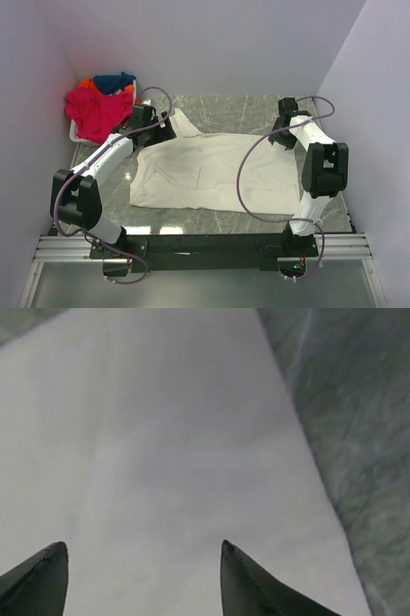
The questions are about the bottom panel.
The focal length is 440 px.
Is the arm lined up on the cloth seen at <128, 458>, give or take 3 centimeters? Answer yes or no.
yes
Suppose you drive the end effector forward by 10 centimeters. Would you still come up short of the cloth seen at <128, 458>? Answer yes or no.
no
